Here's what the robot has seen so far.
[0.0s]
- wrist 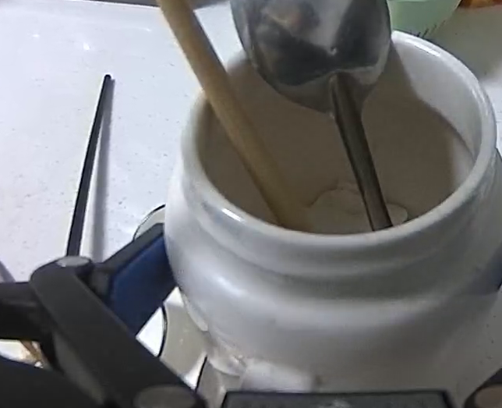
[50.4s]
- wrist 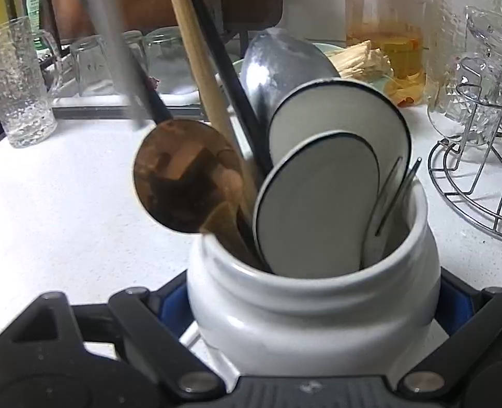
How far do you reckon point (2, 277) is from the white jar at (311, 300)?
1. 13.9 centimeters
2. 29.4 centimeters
2.
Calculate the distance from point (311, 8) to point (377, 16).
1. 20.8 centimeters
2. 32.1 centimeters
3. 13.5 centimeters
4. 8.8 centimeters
3.
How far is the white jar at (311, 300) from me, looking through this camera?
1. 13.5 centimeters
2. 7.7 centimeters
2.
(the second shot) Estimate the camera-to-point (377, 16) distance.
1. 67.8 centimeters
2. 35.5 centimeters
2.
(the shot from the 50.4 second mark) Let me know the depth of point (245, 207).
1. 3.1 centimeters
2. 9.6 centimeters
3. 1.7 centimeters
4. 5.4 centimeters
2.
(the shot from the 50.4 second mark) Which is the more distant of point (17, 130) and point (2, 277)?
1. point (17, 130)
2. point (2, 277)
1.
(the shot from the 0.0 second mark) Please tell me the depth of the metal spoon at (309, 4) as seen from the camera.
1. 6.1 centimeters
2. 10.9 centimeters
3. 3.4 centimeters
2.
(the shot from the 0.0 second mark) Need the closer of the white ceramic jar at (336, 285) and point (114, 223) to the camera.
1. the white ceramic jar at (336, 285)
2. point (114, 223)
1.
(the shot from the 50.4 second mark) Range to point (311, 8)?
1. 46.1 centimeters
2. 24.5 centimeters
1.
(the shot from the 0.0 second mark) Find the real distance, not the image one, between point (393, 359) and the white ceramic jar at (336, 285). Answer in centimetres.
1.9 centimeters
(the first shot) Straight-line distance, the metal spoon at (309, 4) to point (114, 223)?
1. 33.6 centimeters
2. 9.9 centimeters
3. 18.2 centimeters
3.
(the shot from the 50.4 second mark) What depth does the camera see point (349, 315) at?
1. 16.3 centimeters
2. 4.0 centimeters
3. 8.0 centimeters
3.
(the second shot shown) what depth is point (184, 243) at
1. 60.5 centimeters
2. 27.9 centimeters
2.
